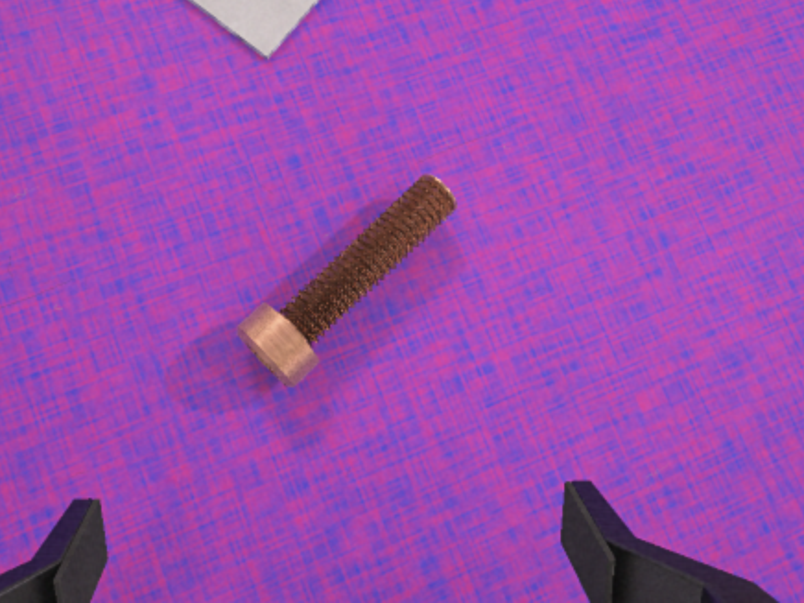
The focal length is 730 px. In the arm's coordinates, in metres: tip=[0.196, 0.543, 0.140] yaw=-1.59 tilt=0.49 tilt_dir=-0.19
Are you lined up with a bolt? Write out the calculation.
Bolt: at (343, 281)
Going straight down, the gripper lands at: (303, 473)
Gap right in the picture ≈ 0.015 m
Gap up in the picture ≈ 0.070 m
Picture right, in the arm's axes = (cos(yaw), sin(yaw)) = (cos(-1.59), sin(-1.59)) = (-0.019, -1.000)
Picture up, in the arm's axes = (-sin(yaw), cos(yaw)) = (1.000, -0.019)
Move = gap right × picture right + gap up × picture up = 0.015 × (-0.019, -1.000) + 0.070 × (1.000, -0.019) = (0.070, -0.016) m
New position = tip + move = (0.196, 0.543) + (0.070, -0.016) = (0.266, 0.527) m
Length of the move = √(0.070² + (-0.016)²) = 0.072 m
Lined up (within 0.02 m)? 0.072 ≥ 0.02, so no
